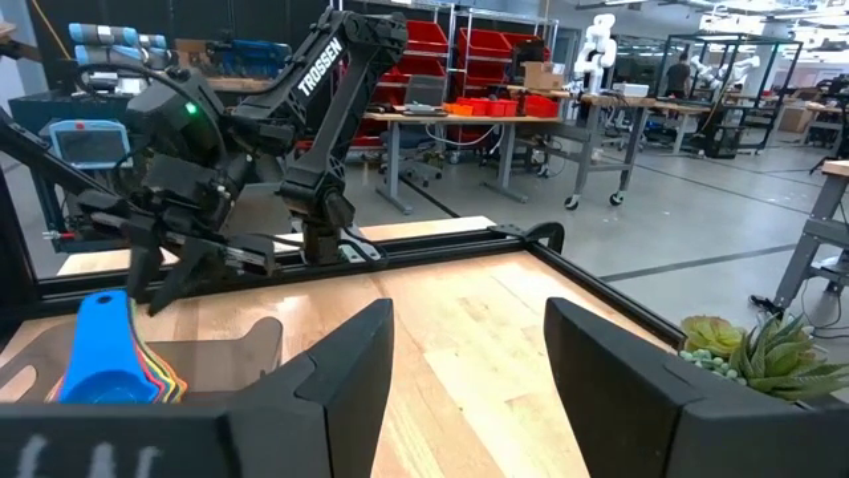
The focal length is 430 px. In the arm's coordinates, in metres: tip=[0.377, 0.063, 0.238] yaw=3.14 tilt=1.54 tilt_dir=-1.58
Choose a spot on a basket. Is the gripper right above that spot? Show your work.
Basket: pixel (252, 347)
Where the gripper would land: below the picture
Error right in the picture ≈ -0.199 m
Error up in the picture ≈ 0.299 m
Picture right, in the arm's axes = (cos(yaw), sin(yaw)) = (cos(3.14), sin(3.14)) = (-1.000, 0.002)
Picture up, in the arm's axes = (-sin(yaw), cos(yaw)) = (-0.002, -1.000)
Move = error right × picture right + error up × picture up = -0.199 × (-1.000, 0.002) + 0.299 × (-0.002, -1.000) = (0.198, -0.299) m
Goal = tip + move = (0.377, 0.063) + (0.198, -0.299) = (0.575, -0.236) m
Length of the move = √(0.198² + (-0.299)²) = 0.359 m
Lined up (within 0.02 m)? 0.359 ≥ 0.02, so no
